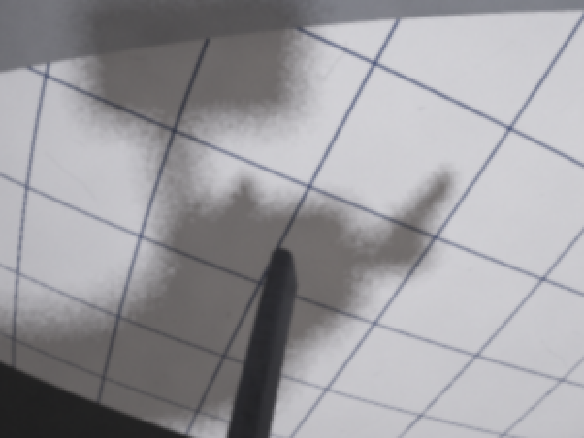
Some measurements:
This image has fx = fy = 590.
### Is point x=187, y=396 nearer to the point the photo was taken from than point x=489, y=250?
nope

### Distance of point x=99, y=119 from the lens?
around 207 mm

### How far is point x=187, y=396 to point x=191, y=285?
around 81 mm

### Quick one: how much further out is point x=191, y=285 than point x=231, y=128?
around 46 mm

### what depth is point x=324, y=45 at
around 182 mm

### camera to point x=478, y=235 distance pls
around 219 mm

